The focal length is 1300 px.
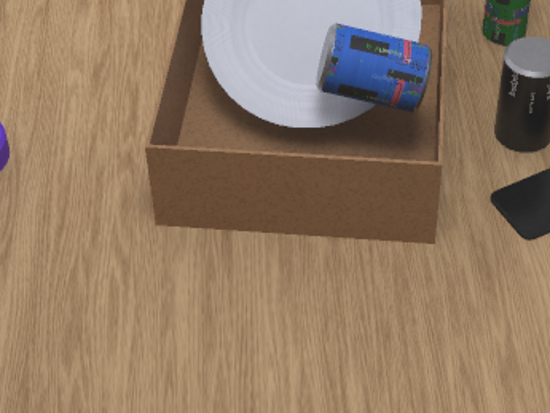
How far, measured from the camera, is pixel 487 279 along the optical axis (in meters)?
1.34

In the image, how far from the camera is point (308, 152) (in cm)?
146.8

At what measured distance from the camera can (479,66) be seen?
1562mm

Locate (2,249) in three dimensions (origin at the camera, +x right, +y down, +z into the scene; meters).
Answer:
(-0.292, 0.046, 1.387)

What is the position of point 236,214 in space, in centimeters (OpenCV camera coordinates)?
(-4.1, 0.8, 137.6)

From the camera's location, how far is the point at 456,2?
5.396ft

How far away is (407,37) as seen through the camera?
1429 mm

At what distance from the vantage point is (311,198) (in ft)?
4.41

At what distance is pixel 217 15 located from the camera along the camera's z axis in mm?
1472

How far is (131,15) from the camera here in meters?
1.65

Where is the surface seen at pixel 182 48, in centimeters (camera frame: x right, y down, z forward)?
(-10.5, -18.0, 147.2)

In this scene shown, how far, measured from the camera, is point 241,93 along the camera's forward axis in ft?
4.77
